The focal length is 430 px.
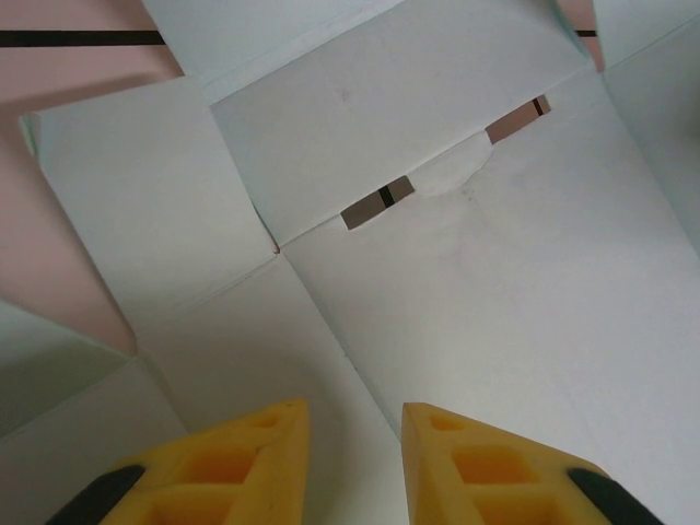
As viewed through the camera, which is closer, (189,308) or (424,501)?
(424,501)

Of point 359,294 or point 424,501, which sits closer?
point 424,501

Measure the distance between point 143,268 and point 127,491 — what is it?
4.6 centimetres

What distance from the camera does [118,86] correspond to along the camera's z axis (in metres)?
0.10

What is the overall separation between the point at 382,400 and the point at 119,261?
7.0cm

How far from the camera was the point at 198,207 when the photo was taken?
10.1 cm

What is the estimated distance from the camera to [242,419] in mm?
81

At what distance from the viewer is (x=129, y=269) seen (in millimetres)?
90

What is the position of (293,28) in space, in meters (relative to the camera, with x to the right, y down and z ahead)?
(-0.015, -0.065, 0.118)

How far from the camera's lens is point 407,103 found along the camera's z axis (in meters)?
0.12

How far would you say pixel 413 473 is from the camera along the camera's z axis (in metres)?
0.08

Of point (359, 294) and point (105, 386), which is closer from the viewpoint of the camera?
point (105, 386)

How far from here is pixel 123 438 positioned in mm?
83

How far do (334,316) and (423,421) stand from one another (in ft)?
0.12

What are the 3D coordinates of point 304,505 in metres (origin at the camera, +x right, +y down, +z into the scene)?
(-0.010, 0.054, 0.096)

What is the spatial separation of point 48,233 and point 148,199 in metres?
0.02

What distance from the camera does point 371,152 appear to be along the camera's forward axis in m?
0.12
